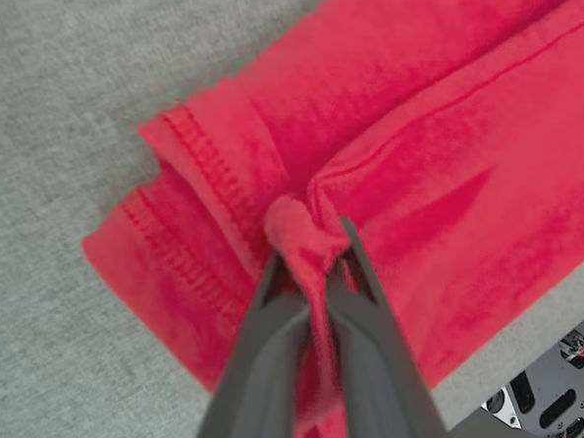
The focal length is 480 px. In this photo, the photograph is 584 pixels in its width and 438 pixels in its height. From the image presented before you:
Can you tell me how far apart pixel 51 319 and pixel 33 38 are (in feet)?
0.226

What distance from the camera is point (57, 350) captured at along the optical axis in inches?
4.92

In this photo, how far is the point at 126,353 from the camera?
0.132 m

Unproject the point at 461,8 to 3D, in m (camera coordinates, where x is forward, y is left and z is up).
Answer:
(0.134, -0.050, 0.062)

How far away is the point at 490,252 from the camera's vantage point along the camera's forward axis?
0.165 meters

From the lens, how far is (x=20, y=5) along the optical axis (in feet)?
0.360

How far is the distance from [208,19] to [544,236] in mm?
137

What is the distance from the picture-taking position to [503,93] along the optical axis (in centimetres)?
13.5

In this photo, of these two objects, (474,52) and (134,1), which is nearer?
(134,1)

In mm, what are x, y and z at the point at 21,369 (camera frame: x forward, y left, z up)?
(123, 68, -38)

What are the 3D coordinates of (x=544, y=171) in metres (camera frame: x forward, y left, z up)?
(0.163, -0.088, 0.017)

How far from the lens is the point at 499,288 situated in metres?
0.169

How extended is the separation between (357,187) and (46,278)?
0.269 feet

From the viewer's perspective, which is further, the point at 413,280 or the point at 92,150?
the point at 413,280

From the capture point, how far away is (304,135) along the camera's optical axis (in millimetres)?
123

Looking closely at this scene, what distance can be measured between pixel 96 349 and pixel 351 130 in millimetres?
89

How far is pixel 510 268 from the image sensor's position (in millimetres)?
170

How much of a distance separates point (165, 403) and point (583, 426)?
0.565 meters

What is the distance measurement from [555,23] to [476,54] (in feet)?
0.083

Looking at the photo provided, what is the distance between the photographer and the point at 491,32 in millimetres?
140
